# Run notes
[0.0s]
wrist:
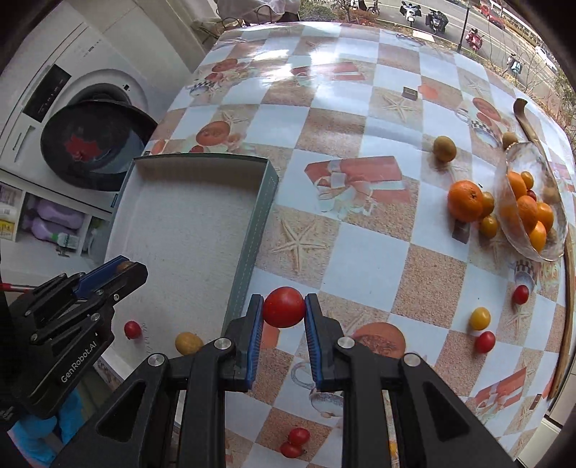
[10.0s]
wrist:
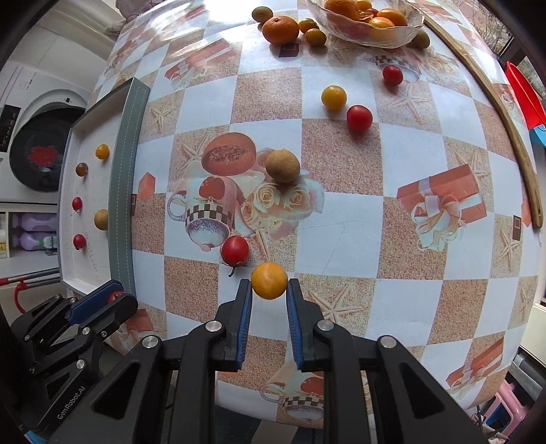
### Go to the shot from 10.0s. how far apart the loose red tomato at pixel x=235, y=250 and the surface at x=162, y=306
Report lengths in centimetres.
12.0 cm

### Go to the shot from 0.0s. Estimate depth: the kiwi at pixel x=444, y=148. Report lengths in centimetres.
Around 15.9 cm.

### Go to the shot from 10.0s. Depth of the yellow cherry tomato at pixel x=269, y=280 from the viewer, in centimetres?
That's 11.3 cm.

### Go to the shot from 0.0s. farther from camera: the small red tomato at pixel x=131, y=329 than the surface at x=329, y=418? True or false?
True.

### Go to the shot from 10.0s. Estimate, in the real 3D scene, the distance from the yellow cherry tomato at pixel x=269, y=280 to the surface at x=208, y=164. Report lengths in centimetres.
Around 12.4 cm, point to point.

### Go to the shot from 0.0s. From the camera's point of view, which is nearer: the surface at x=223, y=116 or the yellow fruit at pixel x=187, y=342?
The yellow fruit at pixel x=187, y=342 is closer.

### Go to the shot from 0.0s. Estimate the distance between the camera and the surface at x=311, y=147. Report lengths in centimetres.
The surface at x=311, y=147 sits about 21.2 cm away.

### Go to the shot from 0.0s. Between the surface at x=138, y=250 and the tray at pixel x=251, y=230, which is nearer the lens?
The tray at pixel x=251, y=230 is the nearer one.

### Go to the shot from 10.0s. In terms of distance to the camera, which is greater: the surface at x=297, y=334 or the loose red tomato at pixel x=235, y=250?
It would be the loose red tomato at pixel x=235, y=250.

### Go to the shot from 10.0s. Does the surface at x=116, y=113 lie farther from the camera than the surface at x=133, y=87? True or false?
True.

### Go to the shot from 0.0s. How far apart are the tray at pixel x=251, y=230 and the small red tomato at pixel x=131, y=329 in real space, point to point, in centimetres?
Just about 19.4 cm.

